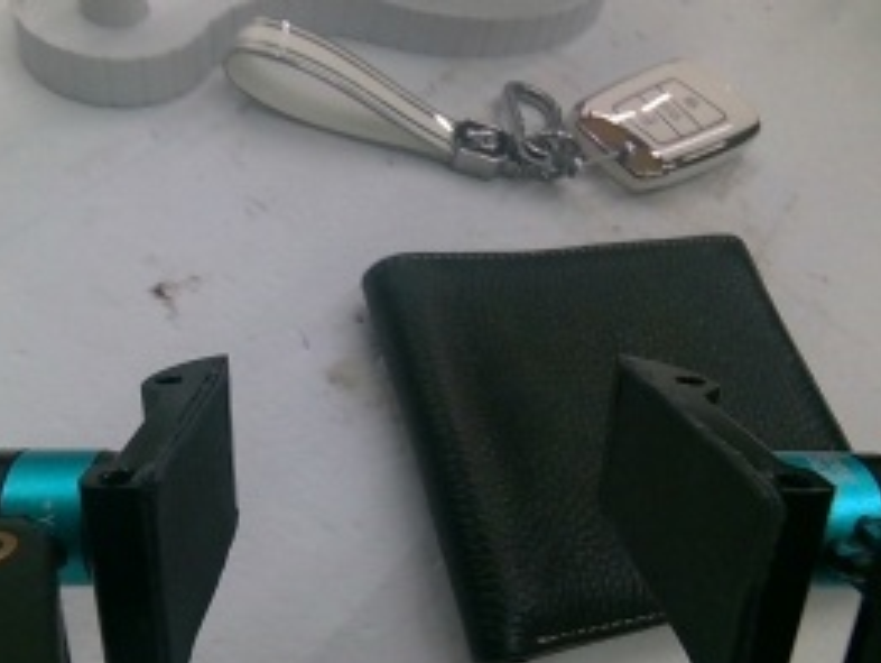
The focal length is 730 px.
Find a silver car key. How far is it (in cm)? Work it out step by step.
Location: (667, 126)
Edge pixels: (641, 75), (692, 178)
Size in the image = √((692 - 641)² + (178 - 75)²) = 115 px
Actual size ≈ 4.0 cm
Distance from the camera = focal length · actual size / size in the image = 730 · 4.0 / 115 = 25.4 cm
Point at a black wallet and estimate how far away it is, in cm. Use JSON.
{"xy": [506, 328], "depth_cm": 18.1}
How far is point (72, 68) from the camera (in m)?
0.213
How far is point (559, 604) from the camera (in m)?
0.150
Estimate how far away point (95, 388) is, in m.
0.173
